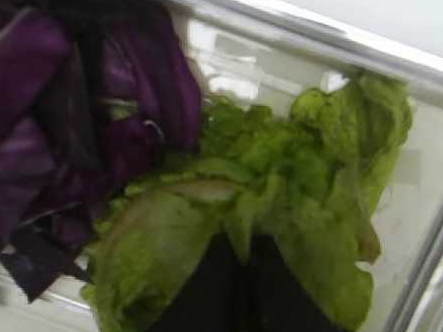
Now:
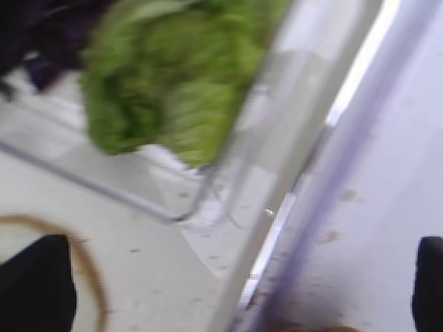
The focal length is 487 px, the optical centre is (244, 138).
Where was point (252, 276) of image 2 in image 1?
out of view
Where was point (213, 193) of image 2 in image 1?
out of view
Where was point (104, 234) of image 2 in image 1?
out of view
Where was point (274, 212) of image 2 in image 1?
out of view
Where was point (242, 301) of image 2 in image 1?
out of view
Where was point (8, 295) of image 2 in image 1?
on the gripper
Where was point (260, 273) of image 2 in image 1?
out of view
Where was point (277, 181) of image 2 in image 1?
out of view
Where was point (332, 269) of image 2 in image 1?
out of view
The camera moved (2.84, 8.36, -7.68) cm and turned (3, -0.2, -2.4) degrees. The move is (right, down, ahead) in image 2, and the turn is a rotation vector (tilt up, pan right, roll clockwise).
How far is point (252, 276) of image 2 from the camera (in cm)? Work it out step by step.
Match in image 1: out of view, so can't triangulate
Depth by eye: about 25.6 cm
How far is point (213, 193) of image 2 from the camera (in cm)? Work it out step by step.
Match in image 1: out of view, so can't triangulate
Depth by eye: about 25.2 cm
